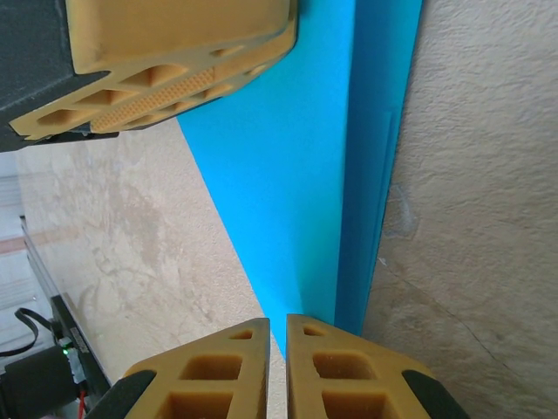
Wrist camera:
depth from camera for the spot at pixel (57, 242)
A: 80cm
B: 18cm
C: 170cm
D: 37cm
D
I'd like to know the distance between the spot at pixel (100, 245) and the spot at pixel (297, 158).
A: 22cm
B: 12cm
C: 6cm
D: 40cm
A
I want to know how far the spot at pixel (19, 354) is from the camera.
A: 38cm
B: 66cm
A
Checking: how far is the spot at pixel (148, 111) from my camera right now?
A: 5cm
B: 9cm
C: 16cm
B
